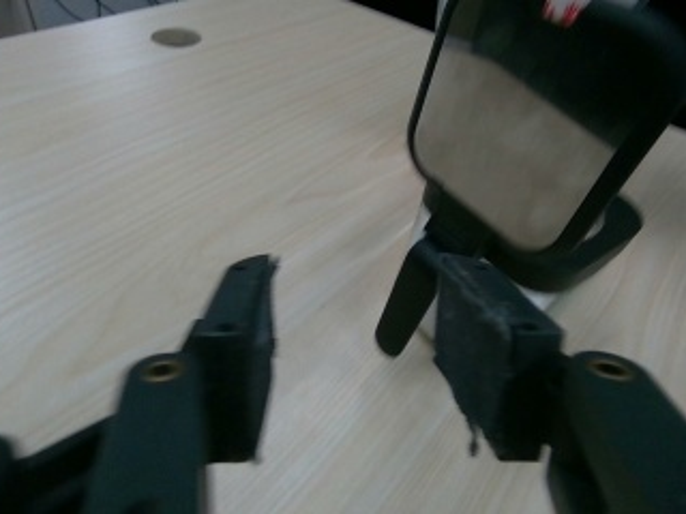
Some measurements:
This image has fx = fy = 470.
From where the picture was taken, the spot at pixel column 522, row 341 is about 2.8 inches away.
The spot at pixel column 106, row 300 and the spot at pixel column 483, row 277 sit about 7.8 inches from each other.
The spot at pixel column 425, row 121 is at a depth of 6.7 inches.
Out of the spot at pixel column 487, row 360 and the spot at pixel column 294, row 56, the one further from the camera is the spot at pixel column 294, row 56.
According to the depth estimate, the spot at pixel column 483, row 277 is 3.6 inches from the camera.
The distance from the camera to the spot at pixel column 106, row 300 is 8.9 inches.
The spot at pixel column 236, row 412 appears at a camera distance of 3.0 inches.
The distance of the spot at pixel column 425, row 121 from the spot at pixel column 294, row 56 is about 13.4 inches.
